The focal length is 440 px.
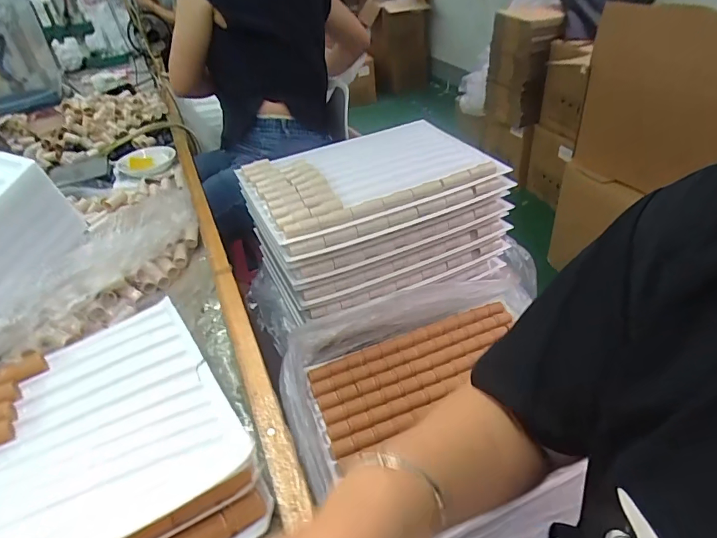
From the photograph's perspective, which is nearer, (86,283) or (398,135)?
(86,283)

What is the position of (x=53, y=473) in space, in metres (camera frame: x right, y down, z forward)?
(-0.258, 0.173, 0.371)

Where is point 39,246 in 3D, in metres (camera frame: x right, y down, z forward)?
(-0.419, -0.029, 0.579)

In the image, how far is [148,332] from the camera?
0.543 metres

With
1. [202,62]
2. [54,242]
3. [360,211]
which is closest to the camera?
[54,242]

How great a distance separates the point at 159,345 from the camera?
0.520m

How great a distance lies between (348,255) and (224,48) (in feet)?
2.063

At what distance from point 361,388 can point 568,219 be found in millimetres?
1368

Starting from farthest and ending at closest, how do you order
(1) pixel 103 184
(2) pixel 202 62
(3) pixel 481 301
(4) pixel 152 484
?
(2) pixel 202 62, (1) pixel 103 184, (3) pixel 481 301, (4) pixel 152 484

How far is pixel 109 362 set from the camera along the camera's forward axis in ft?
1.670

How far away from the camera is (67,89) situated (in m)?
1.508

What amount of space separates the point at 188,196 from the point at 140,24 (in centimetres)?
82.4

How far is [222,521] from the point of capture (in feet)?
1.226

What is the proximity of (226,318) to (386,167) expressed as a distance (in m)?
0.449

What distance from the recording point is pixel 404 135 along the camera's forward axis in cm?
97.4

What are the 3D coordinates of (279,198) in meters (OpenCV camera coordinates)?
(-0.139, -0.123, 0.773)

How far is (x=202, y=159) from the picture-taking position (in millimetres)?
1207

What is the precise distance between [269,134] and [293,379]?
634 millimetres

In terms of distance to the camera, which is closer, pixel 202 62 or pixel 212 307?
pixel 212 307

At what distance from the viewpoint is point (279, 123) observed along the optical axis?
1.054 meters

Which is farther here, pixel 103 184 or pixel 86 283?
pixel 103 184

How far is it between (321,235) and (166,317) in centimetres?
26.4

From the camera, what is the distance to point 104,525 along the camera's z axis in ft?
1.034
